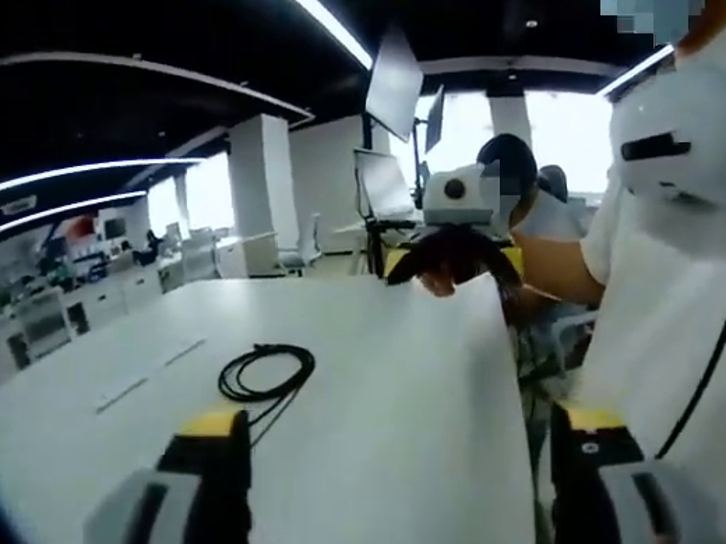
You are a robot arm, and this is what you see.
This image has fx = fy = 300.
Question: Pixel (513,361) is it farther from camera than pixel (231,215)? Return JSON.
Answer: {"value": false}

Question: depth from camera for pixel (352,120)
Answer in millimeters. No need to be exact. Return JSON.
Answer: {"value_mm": 4307}

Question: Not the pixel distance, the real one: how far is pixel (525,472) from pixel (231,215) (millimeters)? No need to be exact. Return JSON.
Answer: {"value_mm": 5406}

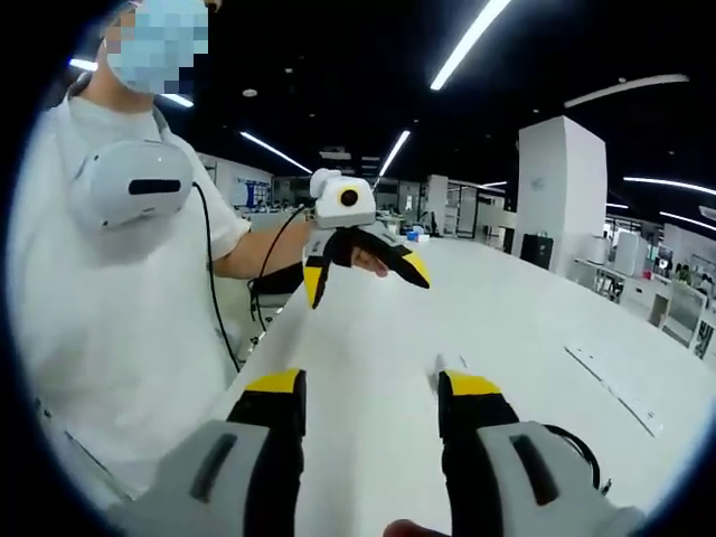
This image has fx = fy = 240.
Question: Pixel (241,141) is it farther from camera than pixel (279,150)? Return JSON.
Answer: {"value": false}

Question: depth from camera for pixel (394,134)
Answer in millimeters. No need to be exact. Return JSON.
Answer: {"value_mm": 3985}

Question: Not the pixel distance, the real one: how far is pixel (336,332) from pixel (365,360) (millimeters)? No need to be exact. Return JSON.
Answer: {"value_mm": 93}

